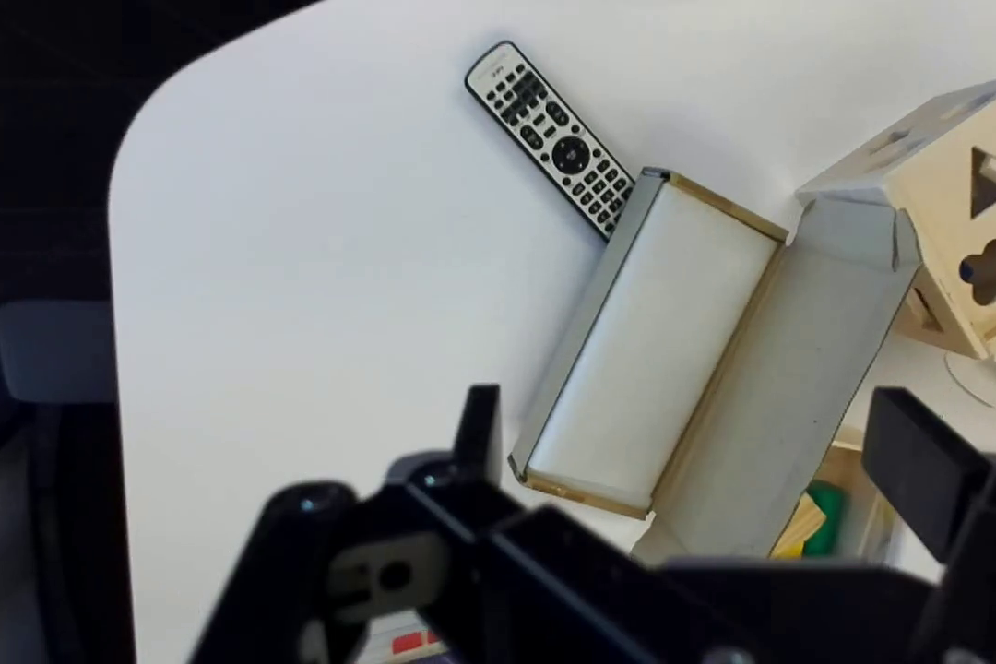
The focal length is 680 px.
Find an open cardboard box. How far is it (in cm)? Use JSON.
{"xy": [788, 368], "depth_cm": 49.9}
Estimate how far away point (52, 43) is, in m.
1.228
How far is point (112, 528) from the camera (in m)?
0.914
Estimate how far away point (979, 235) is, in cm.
45.2
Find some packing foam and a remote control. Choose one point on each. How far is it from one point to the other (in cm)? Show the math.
Packing foam: pixel (656, 346), depth ≈ 53.6 cm
Remote control: pixel (559, 147), depth ≈ 53.8 cm
Difference in the image plane ≈ 17.6 cm
Depth difference = 53.8 − 53.6 = 0.2 cm
Total distance = √(difference in the image plane² + depth difference²) = √(17.6² + 0.2²) = 17.6 cm
